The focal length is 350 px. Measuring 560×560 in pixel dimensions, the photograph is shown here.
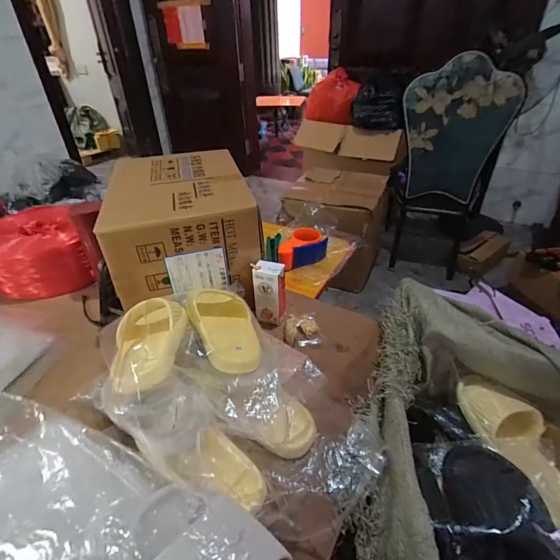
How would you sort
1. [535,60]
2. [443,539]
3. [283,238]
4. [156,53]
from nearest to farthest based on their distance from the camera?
[443,539]
[283,238]
[535,60]
[156,53]

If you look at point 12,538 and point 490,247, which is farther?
point 490,247

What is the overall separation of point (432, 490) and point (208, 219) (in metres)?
0.543

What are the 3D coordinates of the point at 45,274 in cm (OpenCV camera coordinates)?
(-54.1, -1.2, 80.9)

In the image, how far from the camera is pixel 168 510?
36.0cm

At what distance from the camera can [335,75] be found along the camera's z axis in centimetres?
192.6

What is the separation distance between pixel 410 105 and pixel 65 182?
1.944 meters

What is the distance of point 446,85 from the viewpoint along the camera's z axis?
122.7 cm

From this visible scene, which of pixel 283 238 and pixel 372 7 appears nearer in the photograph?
pixel 283 238

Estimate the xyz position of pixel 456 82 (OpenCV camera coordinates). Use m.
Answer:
(0.609, -0.682, 1.213)

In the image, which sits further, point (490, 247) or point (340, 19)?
point (340, 19)

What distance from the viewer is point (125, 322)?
0.532 m

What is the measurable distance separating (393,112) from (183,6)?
149.2cm

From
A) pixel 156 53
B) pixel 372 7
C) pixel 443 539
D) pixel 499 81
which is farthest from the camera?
pixel 156 53

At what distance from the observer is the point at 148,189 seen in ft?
2.299

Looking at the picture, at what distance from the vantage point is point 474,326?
0.574m

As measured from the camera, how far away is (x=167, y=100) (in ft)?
8.353

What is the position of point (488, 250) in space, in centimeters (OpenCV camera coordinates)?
(98.1, -13.9, 164.9)

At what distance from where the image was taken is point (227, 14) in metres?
2.119

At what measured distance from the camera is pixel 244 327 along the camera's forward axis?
22.52 inches

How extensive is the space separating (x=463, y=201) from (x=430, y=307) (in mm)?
1006

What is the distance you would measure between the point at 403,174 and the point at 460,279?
51.4 centimetres

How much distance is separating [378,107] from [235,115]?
1.105m
